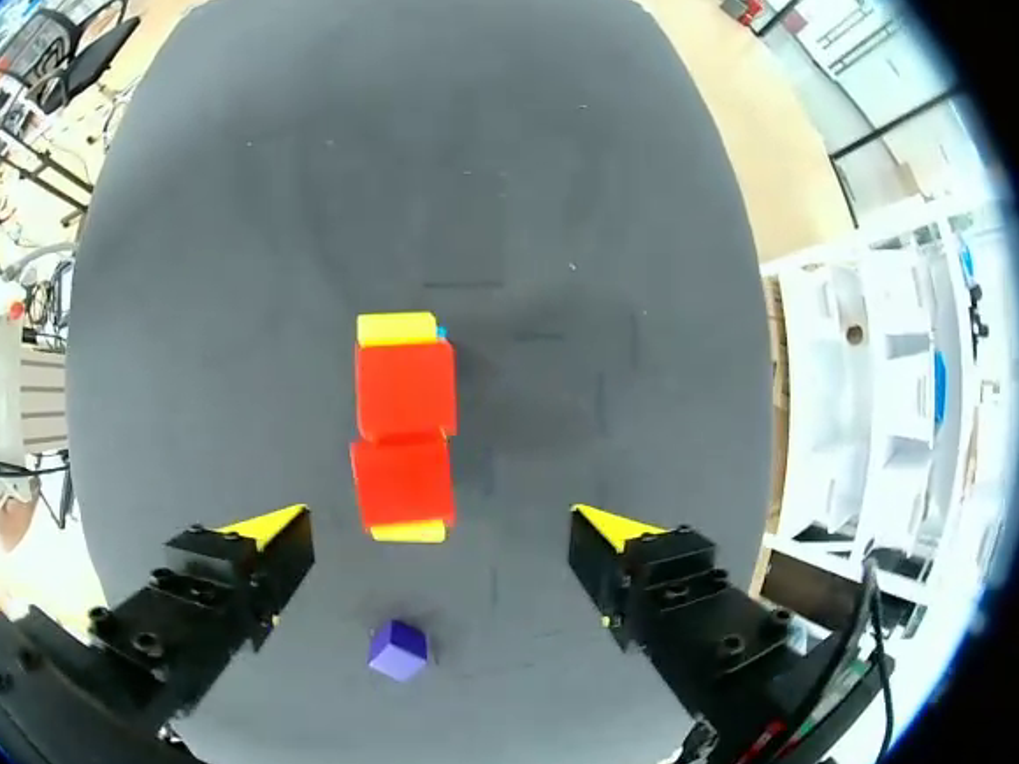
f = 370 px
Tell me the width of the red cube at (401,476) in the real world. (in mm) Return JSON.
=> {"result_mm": 30}
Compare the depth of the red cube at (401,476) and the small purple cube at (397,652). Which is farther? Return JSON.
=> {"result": "small purple cube"}
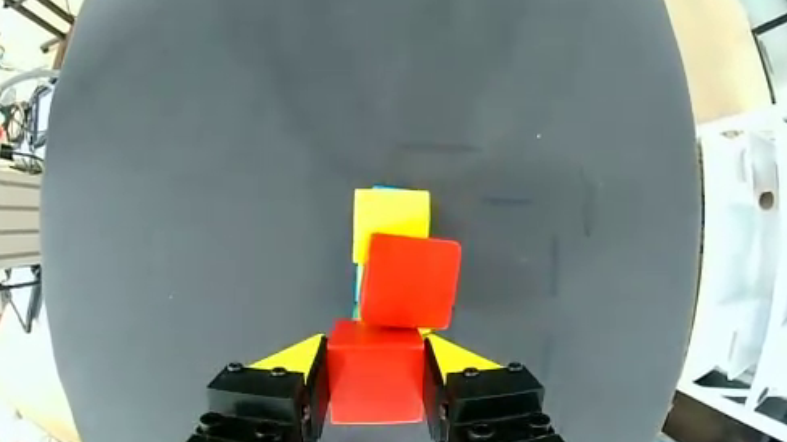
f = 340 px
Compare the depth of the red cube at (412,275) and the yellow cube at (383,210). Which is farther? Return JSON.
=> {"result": "yellow cube"}
